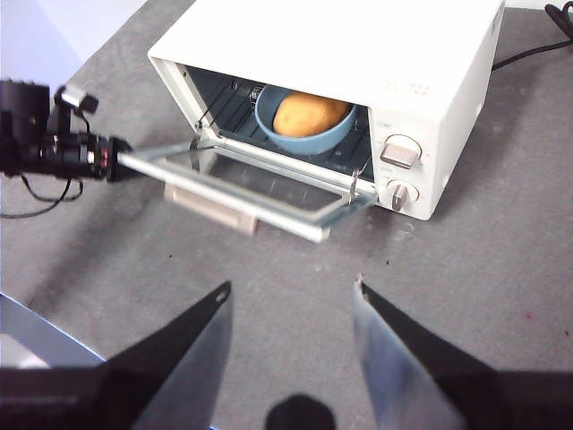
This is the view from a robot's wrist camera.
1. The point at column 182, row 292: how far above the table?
0.0 inches.
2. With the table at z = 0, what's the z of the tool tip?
13.6 inches.
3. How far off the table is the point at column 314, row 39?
8.1 inches.
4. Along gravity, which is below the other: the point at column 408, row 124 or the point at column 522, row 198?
The point at column 522, row 198.
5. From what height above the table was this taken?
18.5 inches.
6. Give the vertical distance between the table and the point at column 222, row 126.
2.6 inches.
